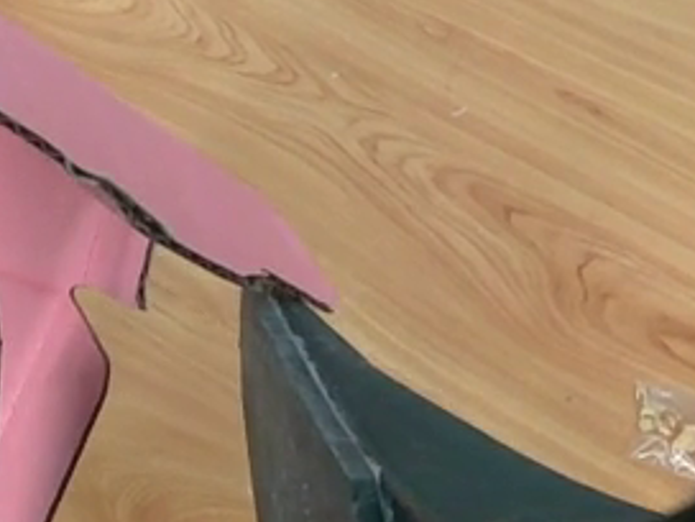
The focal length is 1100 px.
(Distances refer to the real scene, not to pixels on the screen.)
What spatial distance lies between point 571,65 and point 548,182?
0.213 feet

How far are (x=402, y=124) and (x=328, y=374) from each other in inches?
17.95

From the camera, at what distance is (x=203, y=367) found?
0.517m

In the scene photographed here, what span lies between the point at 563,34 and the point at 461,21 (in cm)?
5.0

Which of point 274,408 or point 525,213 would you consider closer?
point 274,408

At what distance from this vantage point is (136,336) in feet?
1.711

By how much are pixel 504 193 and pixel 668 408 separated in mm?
118

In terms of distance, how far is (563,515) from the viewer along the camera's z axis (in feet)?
0.254

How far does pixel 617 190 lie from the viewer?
544mm

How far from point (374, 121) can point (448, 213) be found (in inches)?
2.37

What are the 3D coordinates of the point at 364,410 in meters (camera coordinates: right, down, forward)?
(0.001, 0.013, 0.100)

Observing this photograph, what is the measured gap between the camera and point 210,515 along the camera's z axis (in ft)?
1.624

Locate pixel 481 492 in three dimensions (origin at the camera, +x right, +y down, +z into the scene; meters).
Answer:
(0.009, 0.016, 0.083)

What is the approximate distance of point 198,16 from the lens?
1.904 ft

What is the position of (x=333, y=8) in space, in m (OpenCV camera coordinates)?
(-0.008, -0.132, 0.580)

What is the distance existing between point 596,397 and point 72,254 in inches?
14.88

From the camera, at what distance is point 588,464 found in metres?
0.503

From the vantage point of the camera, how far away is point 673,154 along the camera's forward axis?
0.550m

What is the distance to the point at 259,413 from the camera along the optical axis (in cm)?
12.7
